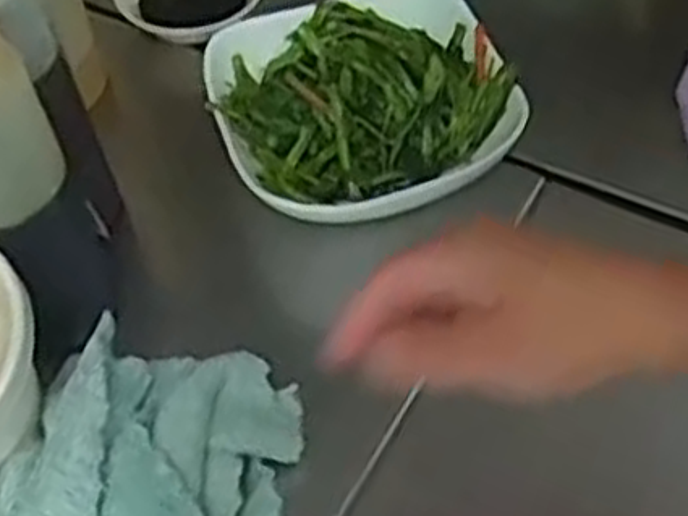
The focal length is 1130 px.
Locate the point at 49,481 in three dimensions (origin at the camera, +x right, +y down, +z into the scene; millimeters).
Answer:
(-106, 81, 434)

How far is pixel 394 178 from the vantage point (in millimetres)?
575

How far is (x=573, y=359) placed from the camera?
380mm

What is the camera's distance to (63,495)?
43.5cm

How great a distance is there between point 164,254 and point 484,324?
0.35 metres

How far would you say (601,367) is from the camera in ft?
1.25

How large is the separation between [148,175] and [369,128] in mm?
178

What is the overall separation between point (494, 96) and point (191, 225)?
208 millimetres

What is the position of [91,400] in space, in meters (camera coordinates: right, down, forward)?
(-0.097, 0.055, 0.457)

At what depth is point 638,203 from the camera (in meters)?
0.59

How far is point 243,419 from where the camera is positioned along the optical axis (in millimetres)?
495

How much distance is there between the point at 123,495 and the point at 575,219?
0.26 m

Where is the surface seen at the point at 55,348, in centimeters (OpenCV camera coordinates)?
(-13.8, 4.3, 57.2)

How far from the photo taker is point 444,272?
38.1 centimetres

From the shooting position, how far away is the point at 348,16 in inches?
24.91

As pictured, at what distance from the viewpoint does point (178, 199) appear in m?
0.70
